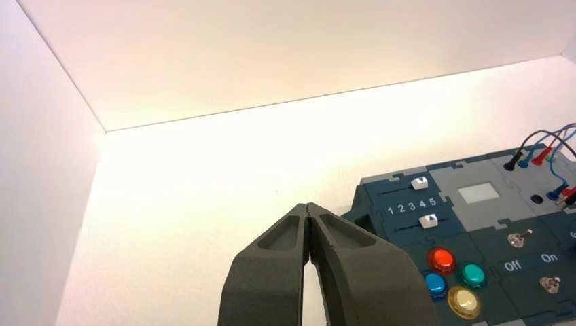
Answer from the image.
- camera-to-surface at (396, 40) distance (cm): 61.8
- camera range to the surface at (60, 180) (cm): 47.0
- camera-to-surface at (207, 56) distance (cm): 56.4
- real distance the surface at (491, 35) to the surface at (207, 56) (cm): 62.5
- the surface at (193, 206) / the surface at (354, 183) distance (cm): 28.6
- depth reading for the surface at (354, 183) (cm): 52.7
